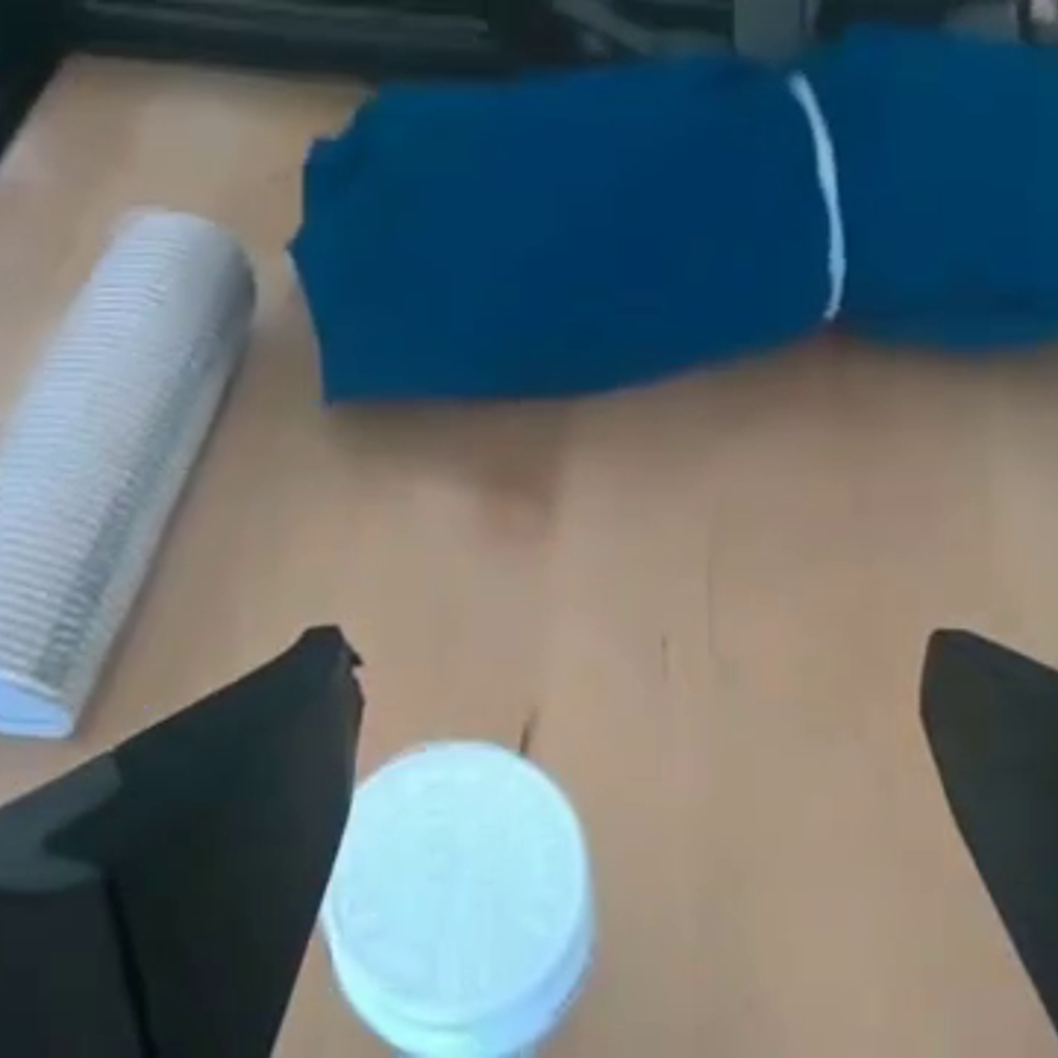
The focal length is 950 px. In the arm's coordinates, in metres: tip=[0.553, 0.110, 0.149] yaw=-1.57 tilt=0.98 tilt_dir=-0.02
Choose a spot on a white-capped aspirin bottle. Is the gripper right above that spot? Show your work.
White-capped aspirin bottle: pixel (459, 889)
Spot straight below the gripper: (582, 958)
Gap right in the picture ≈ -0.025 m
Gap up in the picture ≈ -0.008 m, after correcting for the viewing angle (in raw pixels, the point is above the landing spot)
Picture right, in the arm's axes = (cos(yaw), sin(yaw)) = (cos(-1.57), sin(-1.57)) = (0.001, -1.000)
Picture up, in the arm's axes = (-sin(yaw), cos(yaw)) = (1.000, 0.001)
Move = gap right · picture right + gap up · picture up = -0.025 · (0.001, -1.000) + (-0.008) · (1.000, 0.001) = (-0.008, 0.025) m
New position = tip + move = (0.553, 0.110) + (-0.008, 0.025) = (0.545, 0.135) m
Distance to move = √((-0.008)² + 0.025²) = 0.026 m
Lined up (within 0.02 m)? 0.026 ≥ 0.02, so no
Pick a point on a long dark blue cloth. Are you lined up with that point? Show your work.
Long dark blue cloth: pixel (806, 192)
Spot straight below the gripper: (582, 958)
Gap right in the picture ≈ 0.068 m
Gap up in the picture ≈ 0.213 m
Picture right, in the arm's axes = (cos(yaw), sin(yaw)) = (cos(-1.57), sin(-1.57)) = (0.001, -1.000)
Picture up, in the arm's axes = (-sin(yaw), cos(yaw)) = (1.000, 0.001)
Move = gap right · picture right + gap up · picture up = 0.068 · (0.001, -1.000) + 0.213 · (1.000, 0.001) = (0.213, -0.068) m
New position = tip + move = (0.553, 0.110) + (0.213, -0.068) = (0.766, 0.042) m
Distance to move = √(0.213² + (-0.068)²) = 0.224 m
Lined up (within 0.02 m)? 0.224 ≥ 0.02, so no
